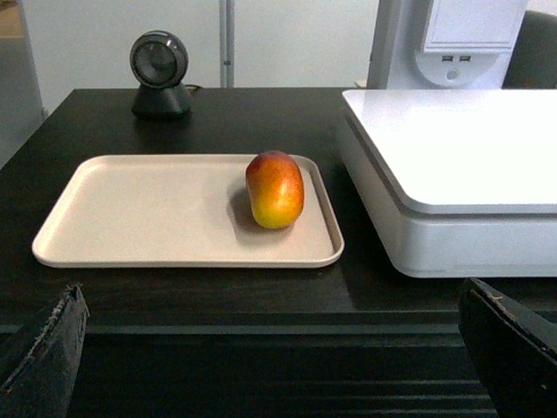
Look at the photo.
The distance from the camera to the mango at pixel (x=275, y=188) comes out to 0.467 m.
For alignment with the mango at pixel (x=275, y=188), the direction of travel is right.
